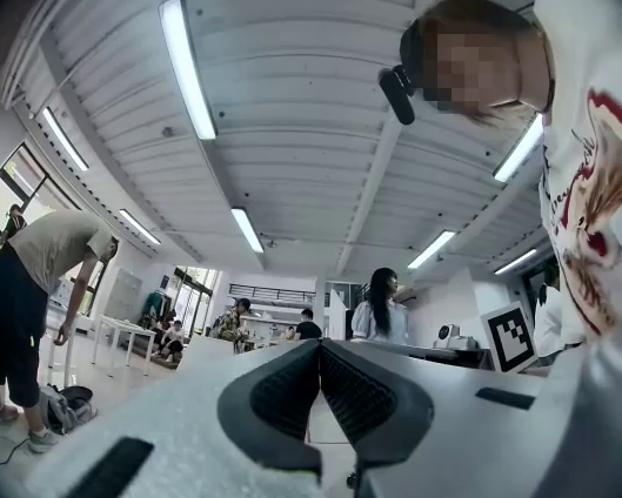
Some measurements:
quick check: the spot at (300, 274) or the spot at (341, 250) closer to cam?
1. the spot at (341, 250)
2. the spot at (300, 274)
1
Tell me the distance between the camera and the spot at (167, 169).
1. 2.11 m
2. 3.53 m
1
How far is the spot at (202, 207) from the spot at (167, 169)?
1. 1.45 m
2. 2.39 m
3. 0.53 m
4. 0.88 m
4
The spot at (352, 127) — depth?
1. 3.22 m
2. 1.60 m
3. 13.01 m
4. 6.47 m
2
